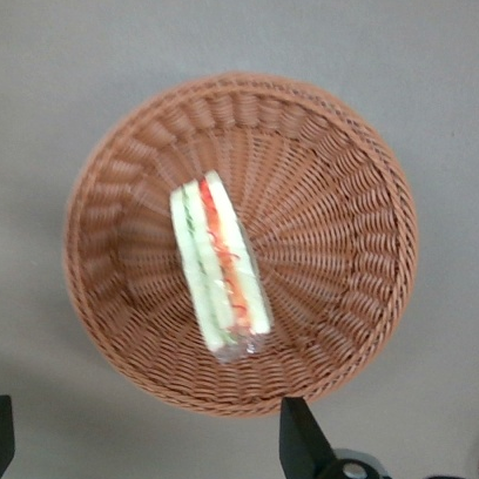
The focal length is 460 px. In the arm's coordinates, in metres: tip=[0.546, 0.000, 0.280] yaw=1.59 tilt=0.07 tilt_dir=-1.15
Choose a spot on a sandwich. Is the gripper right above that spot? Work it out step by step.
Sandwich: at (218, 269)
Going straight down, the gripper lands at: (182, 278)
Gap right in the picture ~ 0.027 m
Gap up in the picture ~ 0.009 m
Picture right, in the arm's axes = (cos(yaw), sin(yaw)) = (cos(1.59), sin(1.59)) = (-0.019, 1.000)
Picture up, in the arm's axes = (-sin(yaw), cos(yaw)) = (-1.000, -0.019)
Move = gap right * picture right + gap up * picture up = 0.027 * (-0.019, 1.000) + 0.009 * (-1.000, -0.019) = (-0.010, 0.027) m
Goal = tip + move = (0.546, 0.000) + (-0.010, 0.027) = (0.536, 0.027) m
Length of the move = sqrt((-0.010)**2 + 0.027**2) = 0.029 m
Lined up (within 0.02 m)? 0.029 >= 0.02, so no
